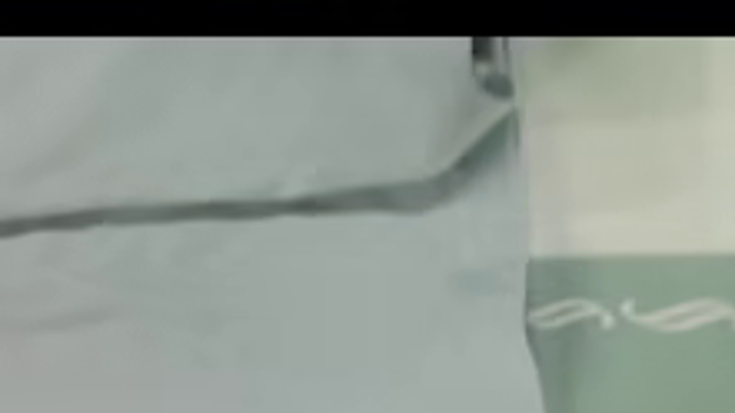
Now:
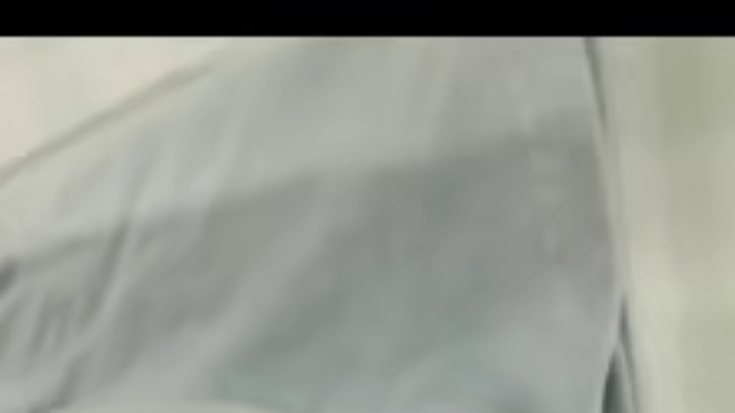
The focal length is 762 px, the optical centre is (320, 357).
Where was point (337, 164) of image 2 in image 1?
out of view
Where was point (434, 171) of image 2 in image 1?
out of view
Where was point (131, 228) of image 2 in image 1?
out of view
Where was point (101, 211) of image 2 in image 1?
out of view
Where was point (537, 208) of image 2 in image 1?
out of view
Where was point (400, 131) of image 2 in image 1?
out of view
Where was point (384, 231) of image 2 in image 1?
out of view
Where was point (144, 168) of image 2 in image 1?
out of view
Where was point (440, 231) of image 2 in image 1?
out of view
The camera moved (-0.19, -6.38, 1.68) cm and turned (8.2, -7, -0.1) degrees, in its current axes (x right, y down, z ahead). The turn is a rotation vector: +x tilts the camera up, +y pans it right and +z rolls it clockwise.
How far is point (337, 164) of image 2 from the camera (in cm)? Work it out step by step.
Match in image 1: out of view, so can't triangulate
Depth ≈ 24.3 cm
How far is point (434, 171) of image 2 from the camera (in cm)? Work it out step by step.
Match in image 1: out of view, so can't triangulate
Depth ≈ 22.9 cm
